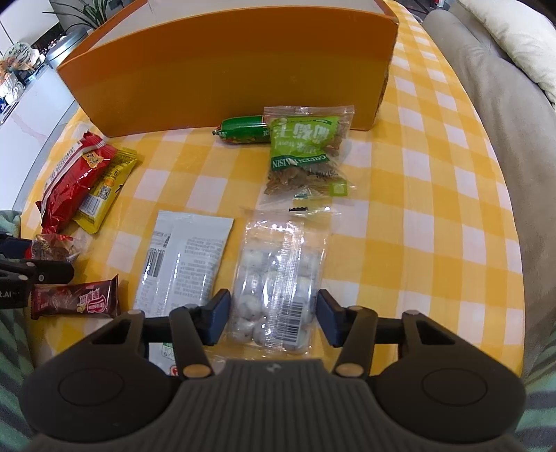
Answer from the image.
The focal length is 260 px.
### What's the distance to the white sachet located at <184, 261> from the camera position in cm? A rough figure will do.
17 cm.

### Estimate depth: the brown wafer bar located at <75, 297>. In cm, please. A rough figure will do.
16 cm.

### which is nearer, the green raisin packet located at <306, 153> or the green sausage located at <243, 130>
The green raisin packet.

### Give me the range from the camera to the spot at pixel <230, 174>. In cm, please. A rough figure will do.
21 cm.

